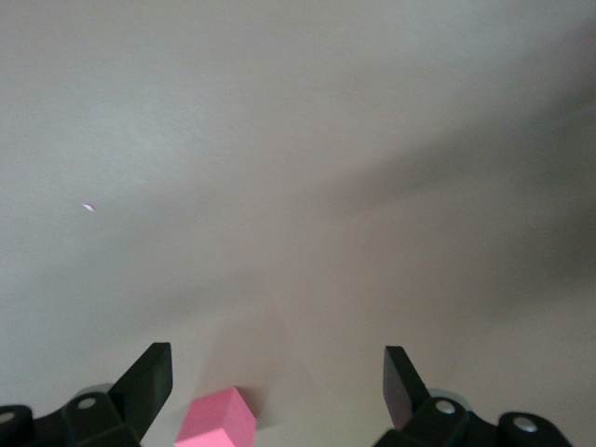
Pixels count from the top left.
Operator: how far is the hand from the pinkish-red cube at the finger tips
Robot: 26.1 cm
